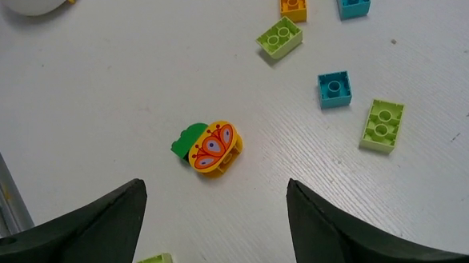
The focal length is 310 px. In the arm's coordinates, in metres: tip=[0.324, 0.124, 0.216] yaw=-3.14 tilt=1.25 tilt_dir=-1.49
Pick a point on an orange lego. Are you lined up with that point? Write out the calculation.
Orange lego: at (294, 4)
Going straight down, the gripper lands at: (265, 232)
Error right in the picture ≈ 0.047 m
Error up in the picture ≈ 0.275 m
Picture right, in the arm's axes = (cos(yaw), sin(yaw)) = (cos(-3.14), sin(-3.14)) = (-1.000, -0.002)
Picture up, in the arm's axes = (-sin(yaw), cos(yaw)) = (0.002, -1.000)
Move = error right · picture right + error up · picture up = 0.047 · (-1.000, -0.002) + 0.275 · (0.002, -1.000) = (-0.046, -0.275) m
Goal = tip + move = (0.324, 0.124) + (-0.046, -0.275) = (0.278, -0.151) m
Distance to move = √((-0.046)² + (-0.275)²) = 0.279 m
Lined up (within 0.02 m)? 0.279 ≥ 0.02, so no
